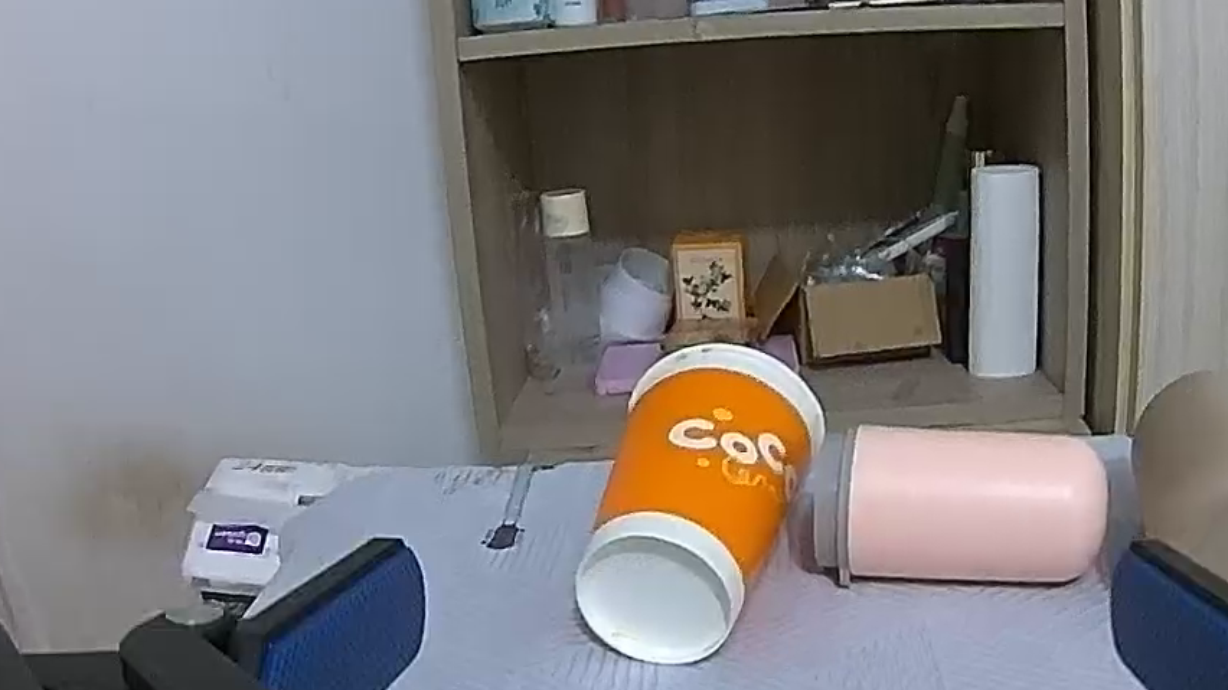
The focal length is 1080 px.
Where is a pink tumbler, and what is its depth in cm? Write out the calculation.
Pixel: (905, 504)
Opposite edges: (813, 505), (1107, 503)
Apparent span = sqrt((1107 - 813)**2 + (505 - 503)**2) = 294 px
Real span ~ 11.6 cm
Depth = focal length * real span / apparent span = 1080 * 11.6 / 294 = 42.6 cm
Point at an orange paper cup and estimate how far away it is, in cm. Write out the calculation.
Pixel: (722, 432)
Opposite edges: (614, 465), (773, 542)
Apparent span = sqrt((773 - 614)**2 + (542 - 465)**2) = 177 px
Real span ~ 6.8 cm
Depth = focal length * real span / apparent span = 1080 * 6.8 / 177 = 41.5 cm
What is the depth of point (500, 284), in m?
0.874
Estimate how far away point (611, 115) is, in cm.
104.7
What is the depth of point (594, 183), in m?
1.063
